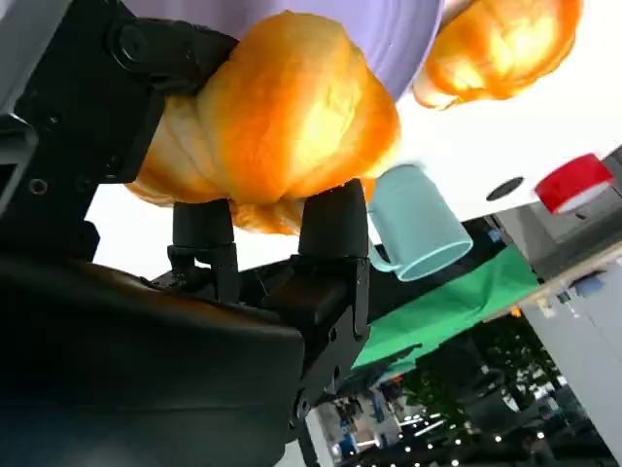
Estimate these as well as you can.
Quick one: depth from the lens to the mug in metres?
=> 0.35 m
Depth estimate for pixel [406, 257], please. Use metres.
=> 0.35 m
